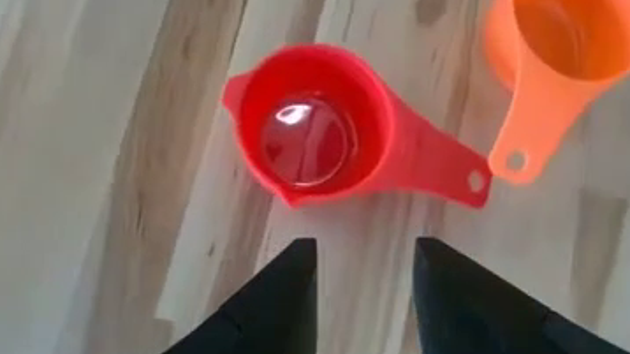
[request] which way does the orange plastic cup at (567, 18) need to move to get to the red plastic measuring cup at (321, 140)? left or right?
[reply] left
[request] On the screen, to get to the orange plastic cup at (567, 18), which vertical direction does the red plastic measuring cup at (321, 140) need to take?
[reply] up
